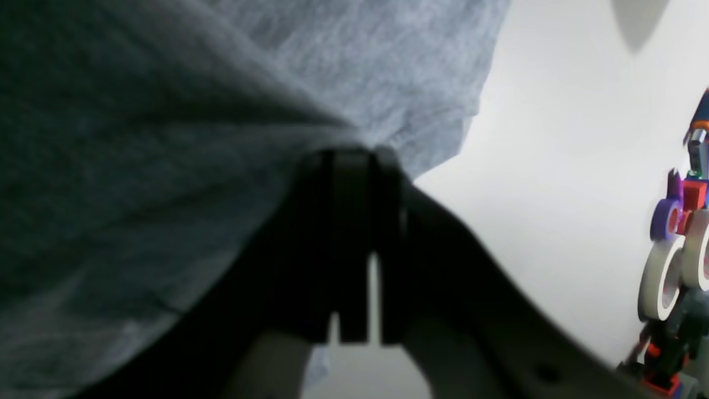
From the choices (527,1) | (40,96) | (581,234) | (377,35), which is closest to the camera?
(40,96)

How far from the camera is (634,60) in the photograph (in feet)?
1.430

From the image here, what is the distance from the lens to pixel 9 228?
120 mm

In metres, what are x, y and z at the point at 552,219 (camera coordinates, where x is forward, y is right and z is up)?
(0.373, 0.163, -0.017)

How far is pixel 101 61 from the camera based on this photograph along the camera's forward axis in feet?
0.407

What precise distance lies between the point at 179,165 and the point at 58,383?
73 millimetres

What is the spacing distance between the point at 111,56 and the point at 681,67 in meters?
0.637

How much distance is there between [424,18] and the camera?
228mm

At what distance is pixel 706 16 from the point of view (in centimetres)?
58.0

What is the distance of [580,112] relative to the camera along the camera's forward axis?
1.225ft

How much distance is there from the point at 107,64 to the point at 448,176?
0.186 m

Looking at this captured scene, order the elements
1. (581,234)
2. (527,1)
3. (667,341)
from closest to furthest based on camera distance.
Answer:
(527,1)
(581,234)
(667,341)

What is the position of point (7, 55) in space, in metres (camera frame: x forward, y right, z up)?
(0.115, -0.084, 0.035)

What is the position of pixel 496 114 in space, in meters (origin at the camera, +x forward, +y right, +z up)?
(0.288, 0.089, 0.053)

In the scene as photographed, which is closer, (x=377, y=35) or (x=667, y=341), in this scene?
(x=377, y=35)

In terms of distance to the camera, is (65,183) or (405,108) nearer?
(65,183)

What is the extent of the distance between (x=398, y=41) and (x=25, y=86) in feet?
0.499

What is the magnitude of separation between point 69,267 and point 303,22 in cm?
11.9

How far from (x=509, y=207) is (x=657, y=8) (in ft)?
1.000

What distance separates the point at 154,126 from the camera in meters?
0.134

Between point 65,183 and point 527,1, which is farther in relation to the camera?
point 527,1

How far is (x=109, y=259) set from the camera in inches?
5.38

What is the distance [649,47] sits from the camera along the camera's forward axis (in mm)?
456
